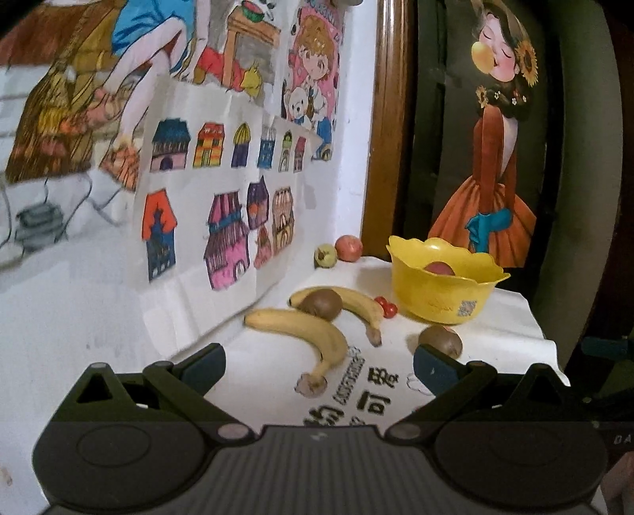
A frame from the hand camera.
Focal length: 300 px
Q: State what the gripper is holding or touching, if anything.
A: Nothing; its jaws are open and empty.
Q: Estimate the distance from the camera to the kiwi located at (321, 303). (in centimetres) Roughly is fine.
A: 41 cm.
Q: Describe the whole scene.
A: An open black gripper faces a white-covered surface in a corner, with bananas, brown kiwis, small red fruits, other round fruits and a yellow bowl on it. The wall on the left has colorful artwork, including a sheet with drawings of houses. On the right, a dark panel shows a painted woman in an orange dress.
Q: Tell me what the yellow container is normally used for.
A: It is normally used for holding fruit or other food.
